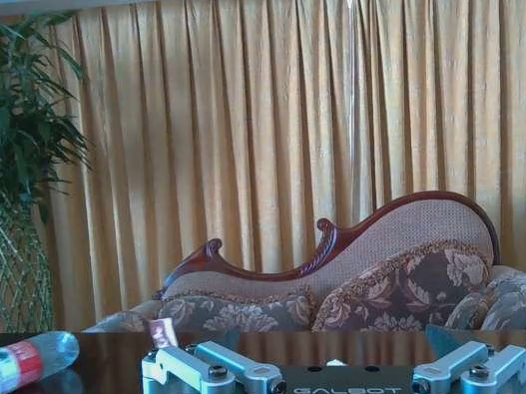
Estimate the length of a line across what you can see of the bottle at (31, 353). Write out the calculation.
Real span ≈ 6.1 cm
Opposite edges: (26, 339), (42, 378)
Span in the image = √((42 - 26)² + (378 - 339)²) = 42 px
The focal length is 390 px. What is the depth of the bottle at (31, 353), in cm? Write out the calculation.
Depth = focal length × real span / span in the image = 390 × 6.1 / 42 = 56.6 cm
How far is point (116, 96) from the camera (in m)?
2.504
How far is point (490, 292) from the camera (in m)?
1.480
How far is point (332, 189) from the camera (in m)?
2.387
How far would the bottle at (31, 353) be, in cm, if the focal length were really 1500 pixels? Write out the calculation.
Depth = focal length × real span / span in the image = 1500 × 6.1 / 42 = 217.9 cm
